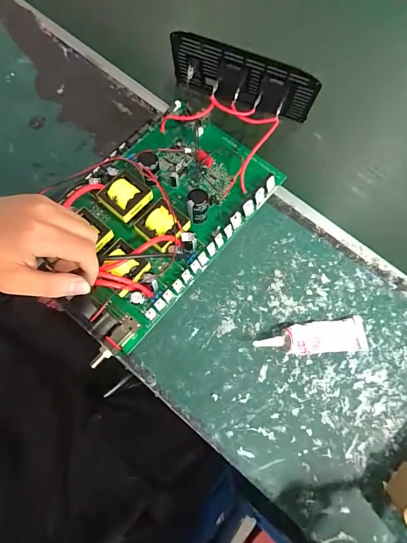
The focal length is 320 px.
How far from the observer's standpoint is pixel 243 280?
1.254 ft

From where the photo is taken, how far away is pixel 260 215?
404 mm

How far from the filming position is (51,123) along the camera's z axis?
1.449 feet

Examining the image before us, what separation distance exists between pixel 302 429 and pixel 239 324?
127mm

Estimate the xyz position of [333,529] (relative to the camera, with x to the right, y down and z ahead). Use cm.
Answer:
(12.7, 25.2, 31.7)

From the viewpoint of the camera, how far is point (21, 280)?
0.26m

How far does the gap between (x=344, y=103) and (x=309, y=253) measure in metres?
0.59

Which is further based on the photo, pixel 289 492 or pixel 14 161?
pixel 14 161

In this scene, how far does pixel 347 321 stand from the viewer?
364 millimetres

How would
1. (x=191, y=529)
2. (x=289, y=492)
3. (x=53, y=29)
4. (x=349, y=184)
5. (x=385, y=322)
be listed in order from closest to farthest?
1. (x=289, y=492)
2. (x=385, y=322)
3. (x=53, y=29)
4. (x=191, y=529)
5. (x=349, y=184)

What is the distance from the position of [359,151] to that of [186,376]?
82.7 cm

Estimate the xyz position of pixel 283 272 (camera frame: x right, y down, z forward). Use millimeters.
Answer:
(96, 1, 386)

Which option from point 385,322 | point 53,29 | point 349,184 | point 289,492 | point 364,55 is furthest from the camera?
point 349,184

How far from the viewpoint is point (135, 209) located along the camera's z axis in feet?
1.22

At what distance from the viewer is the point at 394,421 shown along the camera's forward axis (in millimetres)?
344

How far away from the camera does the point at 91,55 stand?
48.1 centimetres

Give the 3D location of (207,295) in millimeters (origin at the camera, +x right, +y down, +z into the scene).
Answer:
(4, 27, 377)

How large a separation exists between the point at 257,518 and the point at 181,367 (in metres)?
0.63

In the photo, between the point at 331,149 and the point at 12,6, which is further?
the point at 331,149

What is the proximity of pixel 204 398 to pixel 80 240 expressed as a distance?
20.6 cm

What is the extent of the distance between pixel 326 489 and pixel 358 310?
0.623ft

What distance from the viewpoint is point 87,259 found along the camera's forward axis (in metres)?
0.28
